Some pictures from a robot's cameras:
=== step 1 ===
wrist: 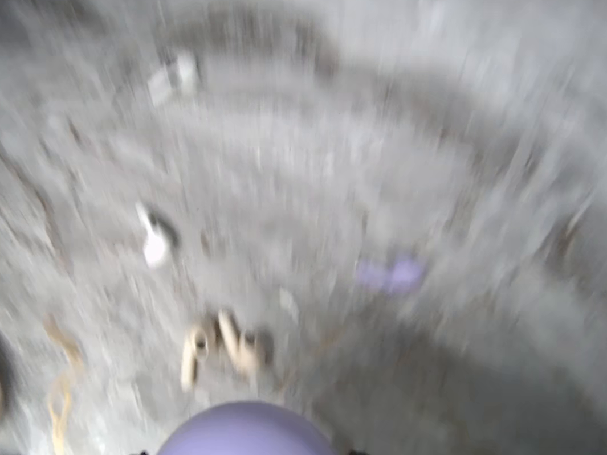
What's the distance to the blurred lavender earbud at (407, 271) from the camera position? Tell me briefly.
About 204 millimetres.
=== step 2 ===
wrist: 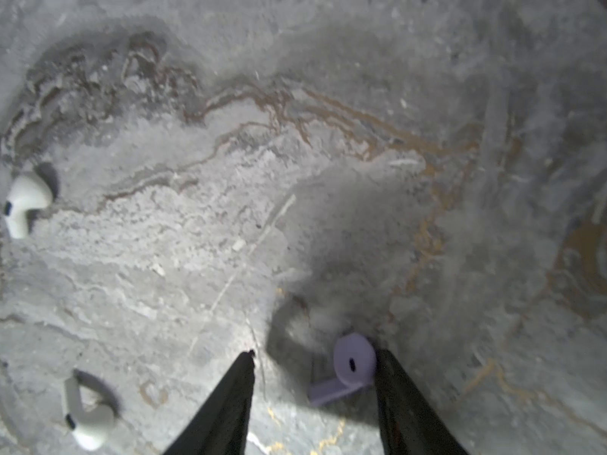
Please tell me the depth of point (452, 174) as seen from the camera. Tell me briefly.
Roughly 88 millimetres.
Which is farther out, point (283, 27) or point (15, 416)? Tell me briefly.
The farther one is point (15, 416).
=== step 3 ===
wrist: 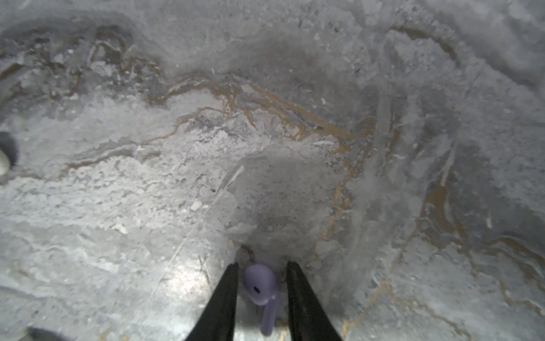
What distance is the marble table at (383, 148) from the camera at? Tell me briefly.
Roughly 97 millimetres.
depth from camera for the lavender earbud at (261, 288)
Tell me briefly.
Somewhere near 92 millimetres.
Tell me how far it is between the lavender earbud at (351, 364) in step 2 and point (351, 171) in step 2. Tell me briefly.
About 68 millimetres.
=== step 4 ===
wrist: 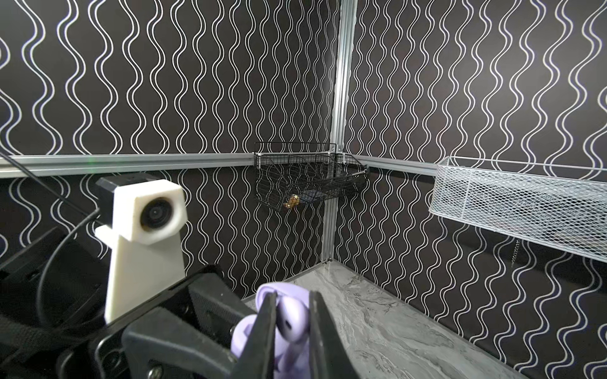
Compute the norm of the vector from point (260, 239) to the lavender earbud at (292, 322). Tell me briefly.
Around 634 millimetres, point to point.
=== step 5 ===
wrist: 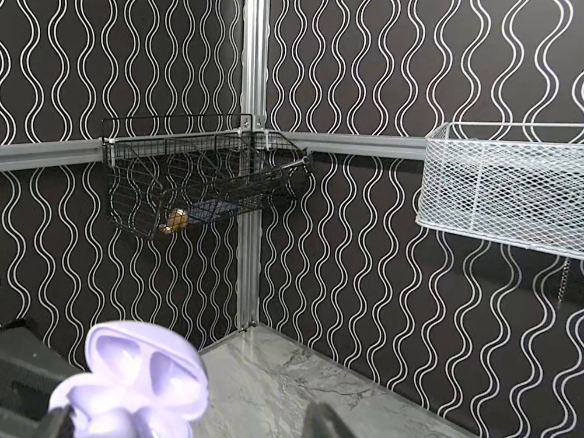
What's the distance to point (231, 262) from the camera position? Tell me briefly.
It's 890 millimetres away.
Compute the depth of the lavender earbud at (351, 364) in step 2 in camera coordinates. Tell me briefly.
The depth is 95 millimetres.
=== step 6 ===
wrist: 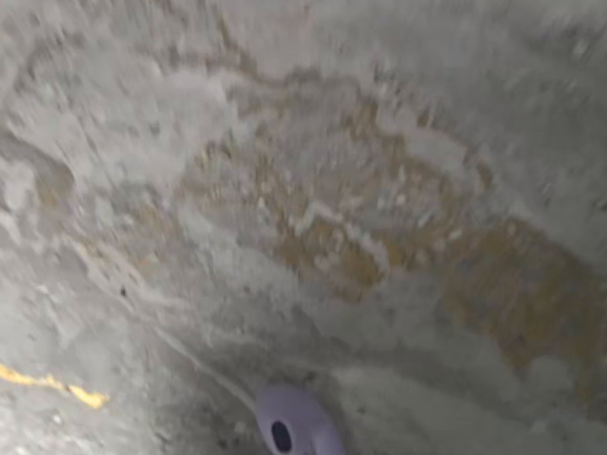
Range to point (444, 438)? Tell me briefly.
Maybe 134 millimetres.
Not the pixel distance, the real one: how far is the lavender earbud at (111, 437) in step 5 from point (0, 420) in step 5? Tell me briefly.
approx 44 millimetres
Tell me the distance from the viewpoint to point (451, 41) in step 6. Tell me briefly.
It's roughly 138 millimetres from the lens.
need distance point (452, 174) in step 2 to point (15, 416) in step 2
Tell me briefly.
Around 239 millimetres, point to point.
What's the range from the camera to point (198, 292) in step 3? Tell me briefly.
98 millimetres, roughly.
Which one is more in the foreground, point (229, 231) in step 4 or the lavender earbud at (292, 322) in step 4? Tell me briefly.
The lavender earbud at (292, 322) in step 4 is closest.
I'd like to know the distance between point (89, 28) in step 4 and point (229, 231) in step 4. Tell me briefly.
It comes to 482 millimetres.
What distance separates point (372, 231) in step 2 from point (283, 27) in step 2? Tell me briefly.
They're about 83 millimetres apart.
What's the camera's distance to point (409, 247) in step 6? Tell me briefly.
I'd say 135 millimetres.
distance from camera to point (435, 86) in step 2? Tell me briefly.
88 millimetres.
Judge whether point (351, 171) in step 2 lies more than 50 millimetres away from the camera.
Yes.
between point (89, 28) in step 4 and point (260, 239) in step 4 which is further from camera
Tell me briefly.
The farther one is point (260, 239) in step 4.
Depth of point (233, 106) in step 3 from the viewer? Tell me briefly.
Looks like 98 millimetres.
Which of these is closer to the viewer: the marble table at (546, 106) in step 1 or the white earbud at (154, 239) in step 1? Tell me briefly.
The white earbud is the nearer one.
